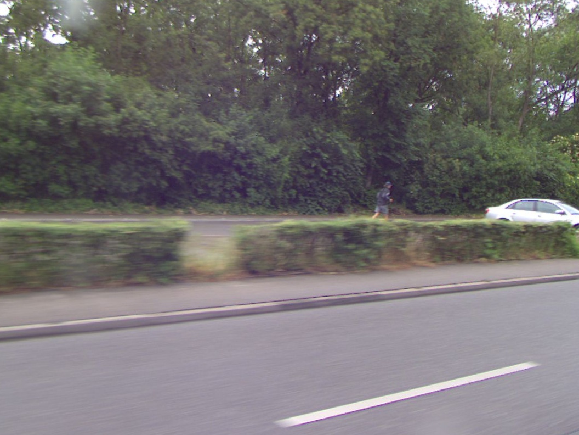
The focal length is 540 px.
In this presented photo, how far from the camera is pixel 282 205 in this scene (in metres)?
31.8

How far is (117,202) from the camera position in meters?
25.4

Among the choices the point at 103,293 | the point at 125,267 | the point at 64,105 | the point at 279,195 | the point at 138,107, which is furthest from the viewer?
the point at 279,195

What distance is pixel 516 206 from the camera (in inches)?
843

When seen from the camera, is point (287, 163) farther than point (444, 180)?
No

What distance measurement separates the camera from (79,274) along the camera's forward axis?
25.0ft

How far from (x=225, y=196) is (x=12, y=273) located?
22.1 metres

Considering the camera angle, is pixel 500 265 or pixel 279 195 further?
pixel 279 195

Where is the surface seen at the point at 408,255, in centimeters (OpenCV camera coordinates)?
(252, 77, 1191)

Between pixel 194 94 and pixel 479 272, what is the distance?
76.2 feet

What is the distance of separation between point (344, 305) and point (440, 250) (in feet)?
16.9

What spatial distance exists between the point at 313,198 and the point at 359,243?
21889mm

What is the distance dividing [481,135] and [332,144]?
11149mm

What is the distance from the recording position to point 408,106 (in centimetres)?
3454

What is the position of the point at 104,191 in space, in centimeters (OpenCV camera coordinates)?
(-900, -122, 2544)

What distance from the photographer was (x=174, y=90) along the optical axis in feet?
86.5

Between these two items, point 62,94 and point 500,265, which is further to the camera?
point 62,94

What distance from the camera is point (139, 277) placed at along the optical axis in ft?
26.1

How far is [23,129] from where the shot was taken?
21735mm

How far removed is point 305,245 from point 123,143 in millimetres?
16579

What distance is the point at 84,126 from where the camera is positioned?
22611 millimetres

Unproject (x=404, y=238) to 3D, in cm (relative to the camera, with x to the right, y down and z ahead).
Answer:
(245, 42, 1195)

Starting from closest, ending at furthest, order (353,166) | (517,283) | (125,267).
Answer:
(125,267) < (517,283) < (353,166)
